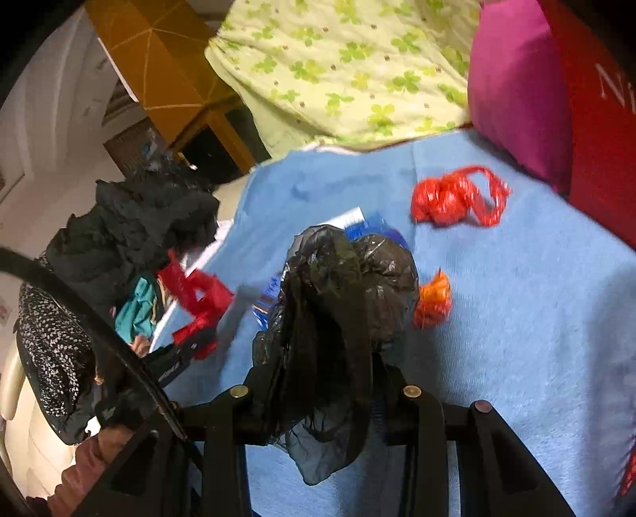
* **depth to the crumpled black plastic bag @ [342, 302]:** 89 millimetres.
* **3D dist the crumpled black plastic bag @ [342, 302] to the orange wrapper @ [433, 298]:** 122 millimetres.
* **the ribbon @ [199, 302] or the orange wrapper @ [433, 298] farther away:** The ribbon.
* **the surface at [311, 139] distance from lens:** 880 millimetres.
